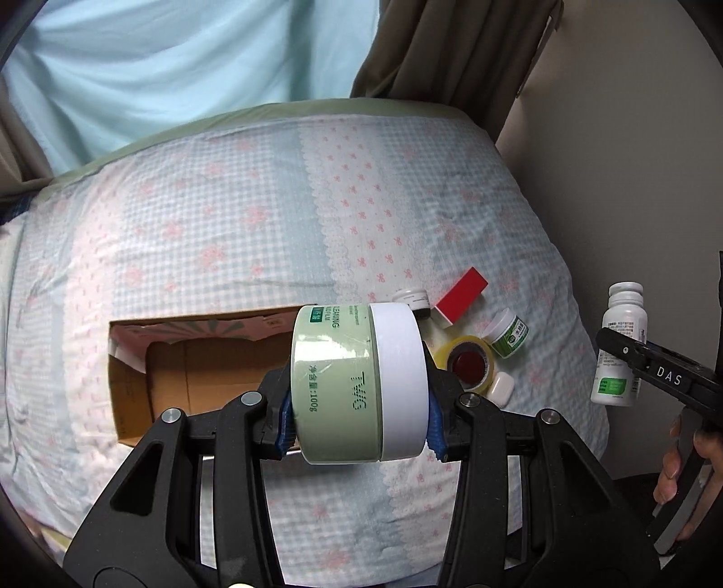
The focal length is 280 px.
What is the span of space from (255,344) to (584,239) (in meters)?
0.814

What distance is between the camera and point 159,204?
44.9cm

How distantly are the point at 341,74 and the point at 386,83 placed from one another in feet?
0.720

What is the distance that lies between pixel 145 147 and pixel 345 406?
0.775 metres

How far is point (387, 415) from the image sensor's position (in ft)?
0.249

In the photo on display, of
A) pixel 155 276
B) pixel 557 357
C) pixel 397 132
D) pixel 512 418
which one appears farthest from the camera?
pixel 397 132

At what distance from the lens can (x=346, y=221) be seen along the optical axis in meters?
0.486

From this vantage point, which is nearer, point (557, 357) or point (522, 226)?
point (557, 357)

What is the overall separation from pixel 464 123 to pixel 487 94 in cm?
17.4

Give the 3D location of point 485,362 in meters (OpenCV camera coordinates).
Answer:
(0.196, 0.135, 0.393)

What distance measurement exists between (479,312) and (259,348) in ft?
1.212

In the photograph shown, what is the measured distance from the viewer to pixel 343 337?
3.46 inches

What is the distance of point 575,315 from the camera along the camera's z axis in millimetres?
476

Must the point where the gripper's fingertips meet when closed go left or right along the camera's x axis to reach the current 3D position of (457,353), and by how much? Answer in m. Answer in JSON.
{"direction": "right", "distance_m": 0.147}

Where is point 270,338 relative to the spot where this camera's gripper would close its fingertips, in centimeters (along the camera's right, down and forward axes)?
(-13.4, 5.8, 26.2)

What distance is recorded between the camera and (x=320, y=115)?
58.3 cm

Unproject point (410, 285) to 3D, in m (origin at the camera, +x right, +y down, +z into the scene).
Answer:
(0.082, 0.015, 0.459)

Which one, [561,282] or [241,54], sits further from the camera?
[241,54]

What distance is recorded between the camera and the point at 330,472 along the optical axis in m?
0.328

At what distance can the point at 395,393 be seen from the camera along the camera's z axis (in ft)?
0.255

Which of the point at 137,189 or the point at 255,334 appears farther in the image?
the point at 137,189

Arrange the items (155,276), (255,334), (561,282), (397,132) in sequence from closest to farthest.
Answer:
(255,334) → (155,276) → (561,282) → (397,132)

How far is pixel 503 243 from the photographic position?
50.8 cm

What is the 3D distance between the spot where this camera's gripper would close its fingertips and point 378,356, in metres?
0.048

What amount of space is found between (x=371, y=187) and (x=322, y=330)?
474mm

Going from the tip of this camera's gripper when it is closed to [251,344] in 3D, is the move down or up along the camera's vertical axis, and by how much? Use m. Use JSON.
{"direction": "down", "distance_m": 0.067}

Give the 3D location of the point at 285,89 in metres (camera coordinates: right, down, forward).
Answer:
(-0.250, -0.621, 0.748)
